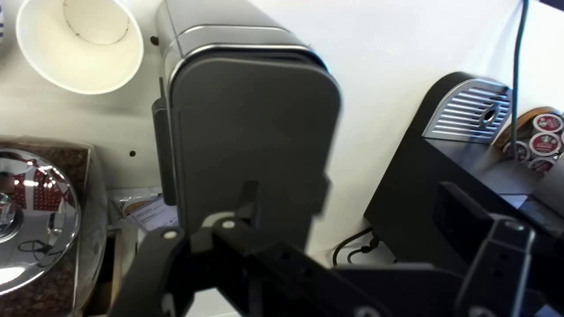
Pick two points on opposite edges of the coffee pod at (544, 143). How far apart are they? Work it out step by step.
True span: about 4.7 cm
Opposite edges: (544, 132), (545, 156)
Apparent span = sqrt((545 - 544)^2 + (156 - 132)^2) = 24 px
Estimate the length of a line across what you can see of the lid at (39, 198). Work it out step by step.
True span: about 10.6 cm
Opposite edges: (39, 157), (39, 275)
Apparent span = 275 - 157 = 118 px
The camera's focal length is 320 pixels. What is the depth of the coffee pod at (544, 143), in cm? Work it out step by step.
Depth = focal length * true span / apparent span = 320 * 4.7 / 24 = 62.7 cm
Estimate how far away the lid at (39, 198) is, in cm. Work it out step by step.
Depth = focal length * true span / apparent span = 320 * 10.6 / 118 = 28.7 cm
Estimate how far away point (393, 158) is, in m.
0.65
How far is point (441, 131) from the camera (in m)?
0.60
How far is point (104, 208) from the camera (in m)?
0.41
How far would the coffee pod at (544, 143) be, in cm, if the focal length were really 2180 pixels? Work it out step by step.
Depth = focal length * true span / apparent span = 2180 * 4.7 / 24 = 426.9 cm
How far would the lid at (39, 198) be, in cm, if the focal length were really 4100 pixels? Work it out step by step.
Depth = focal length * true span / apparent span = 4100 * 10.6 / 118 = 368.3 cm
